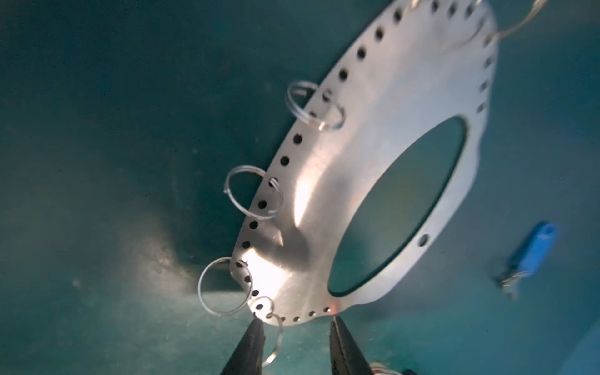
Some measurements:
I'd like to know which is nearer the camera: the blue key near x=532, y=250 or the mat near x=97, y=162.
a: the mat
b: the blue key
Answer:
a
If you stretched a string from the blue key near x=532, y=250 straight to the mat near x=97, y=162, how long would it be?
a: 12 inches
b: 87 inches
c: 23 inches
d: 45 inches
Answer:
a
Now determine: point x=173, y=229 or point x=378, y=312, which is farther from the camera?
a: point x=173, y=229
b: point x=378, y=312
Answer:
b
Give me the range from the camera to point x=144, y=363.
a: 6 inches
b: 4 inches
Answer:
b
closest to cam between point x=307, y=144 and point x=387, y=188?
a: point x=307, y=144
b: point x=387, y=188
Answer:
a
